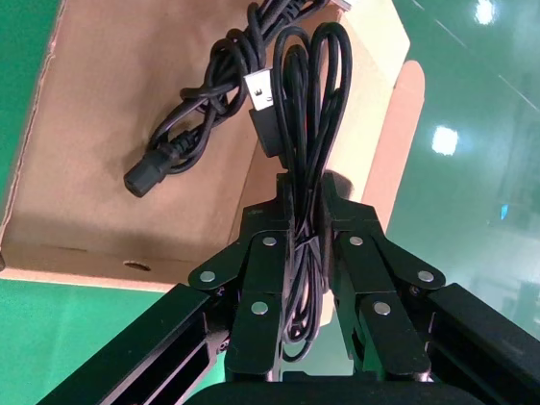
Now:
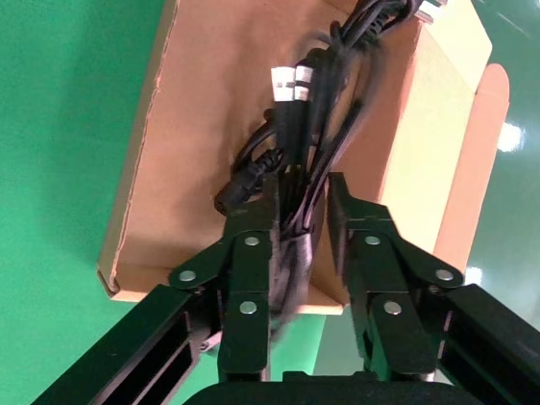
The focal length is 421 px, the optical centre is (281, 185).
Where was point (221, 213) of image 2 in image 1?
[133, 193]
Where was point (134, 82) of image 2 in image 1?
[33, 48]
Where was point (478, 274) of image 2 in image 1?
hidden
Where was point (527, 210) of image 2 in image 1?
[451, 207]
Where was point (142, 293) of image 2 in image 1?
[29, 273]
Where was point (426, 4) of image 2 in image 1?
out of view
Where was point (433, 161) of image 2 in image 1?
[358, 153]
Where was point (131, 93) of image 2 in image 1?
[30, 61]
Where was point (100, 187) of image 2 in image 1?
out of view
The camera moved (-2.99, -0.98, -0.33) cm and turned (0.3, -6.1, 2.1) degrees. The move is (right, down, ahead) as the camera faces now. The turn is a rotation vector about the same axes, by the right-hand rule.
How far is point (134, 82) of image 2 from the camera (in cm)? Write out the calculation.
Match in image 1: (33, 48)
Lens distortion: small
With the camera's turn undone = (33, 48) rotated by (-0.3, 6.1, -2.1) degrees = (86, 66)
Parallax in x = 86 - 134 = -48 px
Pixels from centre = 86 - 281 = -195 px
Depth = (focal length * move right - pixels from centre * move ahead) / parallax = (421 * (-2.99) - (-195) * (-0.33)) / (-48) = (-1258.79 - 64.35) / (-48) = -1323.14 / (-48) = 27.6 cm
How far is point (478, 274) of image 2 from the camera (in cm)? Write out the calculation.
Match in image 1: hidden, so can't triangulate
Depth ≈ 50.8 cm
